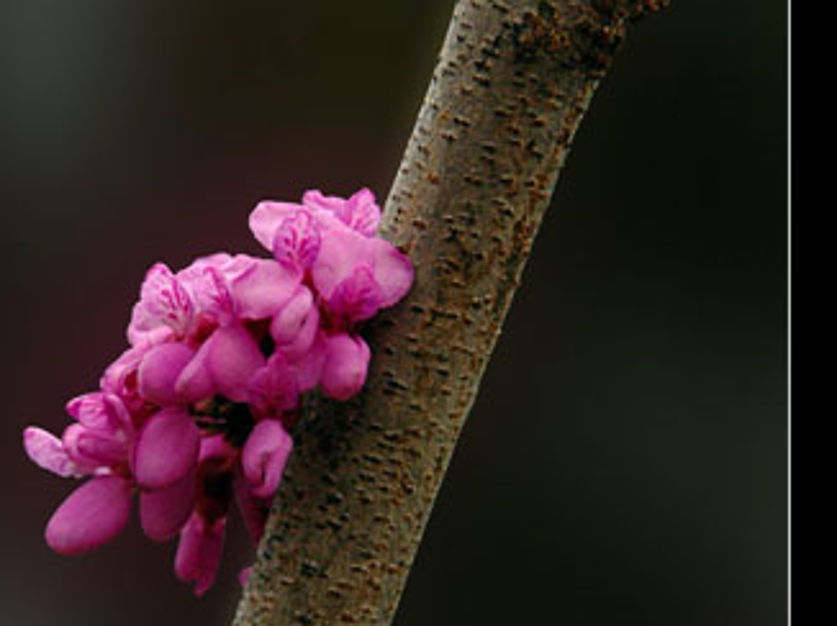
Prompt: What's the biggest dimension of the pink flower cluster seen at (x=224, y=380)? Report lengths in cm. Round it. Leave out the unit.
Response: 5

